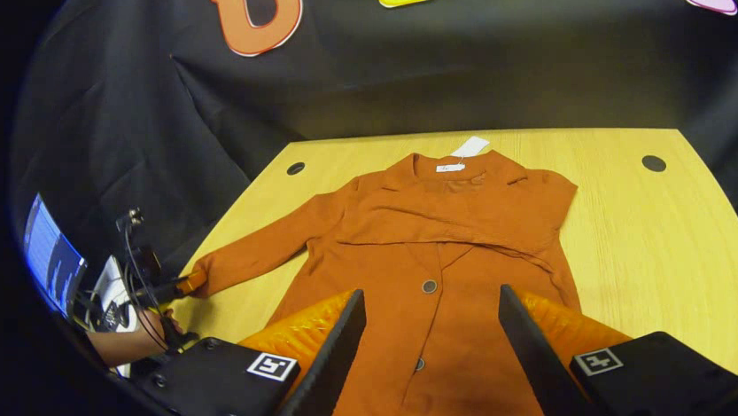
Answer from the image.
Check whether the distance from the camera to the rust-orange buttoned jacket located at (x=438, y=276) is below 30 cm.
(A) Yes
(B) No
B
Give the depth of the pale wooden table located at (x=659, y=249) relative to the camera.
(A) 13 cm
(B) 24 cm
B
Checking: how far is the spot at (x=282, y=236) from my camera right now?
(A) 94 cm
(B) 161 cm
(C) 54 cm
C
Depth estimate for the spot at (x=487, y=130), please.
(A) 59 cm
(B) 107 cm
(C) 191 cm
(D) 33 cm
A
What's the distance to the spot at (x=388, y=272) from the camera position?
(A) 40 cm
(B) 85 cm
A
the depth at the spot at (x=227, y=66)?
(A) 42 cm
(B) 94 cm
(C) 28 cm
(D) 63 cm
D
